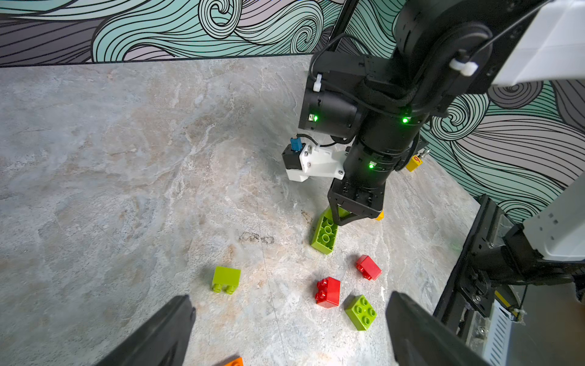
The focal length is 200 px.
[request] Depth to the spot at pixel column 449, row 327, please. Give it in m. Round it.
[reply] About 0.36 metres.
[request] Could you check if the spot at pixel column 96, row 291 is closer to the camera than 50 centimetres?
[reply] Yes.
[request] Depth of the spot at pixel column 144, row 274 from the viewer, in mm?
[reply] About 252 millimetres.
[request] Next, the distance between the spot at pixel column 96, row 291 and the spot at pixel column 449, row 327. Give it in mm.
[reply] About 527 millimetres.
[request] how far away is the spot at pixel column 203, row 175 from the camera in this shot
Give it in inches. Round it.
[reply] About 14 inches.
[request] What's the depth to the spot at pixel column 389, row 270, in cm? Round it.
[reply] About 38 centimetres.
